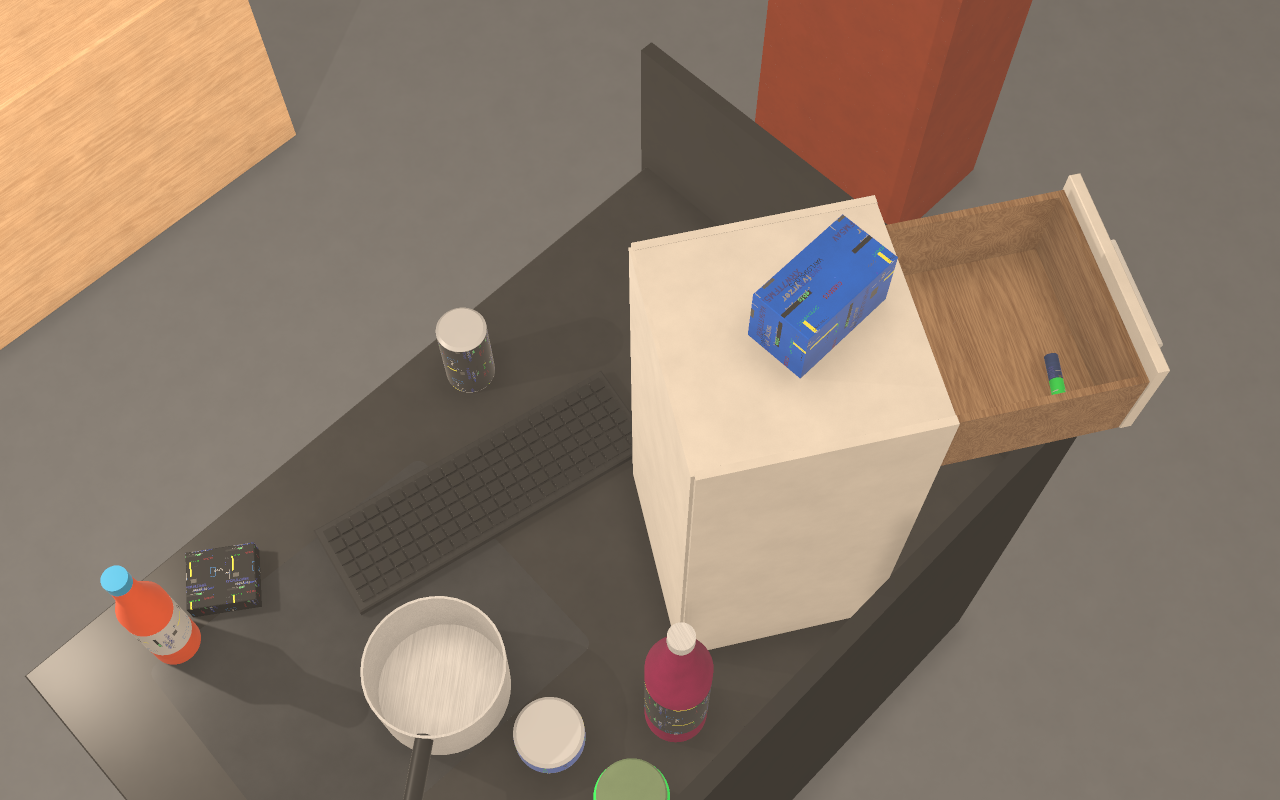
nearer item, the pot @ (436, 679) vs the battery @ (1054, 373): The battery.
the spot at pixel (1073, 482) to the bottle @ (677, 684) depth separation: 100 centimetres.
measured depth of the spot at pixel (786, 597): 162 centimetres.
